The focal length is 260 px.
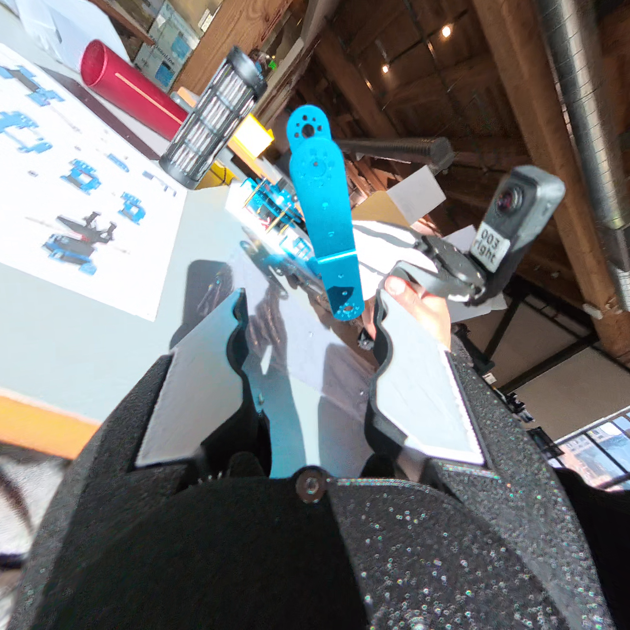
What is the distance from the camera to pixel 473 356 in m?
2.314

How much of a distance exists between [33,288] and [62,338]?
0.110 feet

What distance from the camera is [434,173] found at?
4590 millimetres

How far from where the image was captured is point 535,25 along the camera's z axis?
6.953 feet

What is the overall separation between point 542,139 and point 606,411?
4.808 meters

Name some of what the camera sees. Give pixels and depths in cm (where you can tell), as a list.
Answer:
- black mesh cylinder [211,119]
- red cylinder [133,92]: 38.7 cm

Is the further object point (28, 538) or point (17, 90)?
point (17, 90)

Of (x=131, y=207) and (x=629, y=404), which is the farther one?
(x=629, y=404)

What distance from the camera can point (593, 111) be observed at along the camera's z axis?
2148 mm

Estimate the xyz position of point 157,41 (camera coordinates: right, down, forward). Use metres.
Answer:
(-1.800, -3.128, 3.023)

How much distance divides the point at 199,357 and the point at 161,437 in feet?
0.092

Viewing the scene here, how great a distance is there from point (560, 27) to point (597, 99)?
65.0 centimetres

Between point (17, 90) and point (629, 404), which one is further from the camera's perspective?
point (629, 404)

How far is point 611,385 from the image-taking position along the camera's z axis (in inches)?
184.88

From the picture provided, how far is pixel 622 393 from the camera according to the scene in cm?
454.3

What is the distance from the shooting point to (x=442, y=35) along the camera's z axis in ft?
11.759

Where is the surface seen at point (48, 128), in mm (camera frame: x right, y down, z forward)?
(-236, -165, 234)

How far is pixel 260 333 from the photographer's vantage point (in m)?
0.278
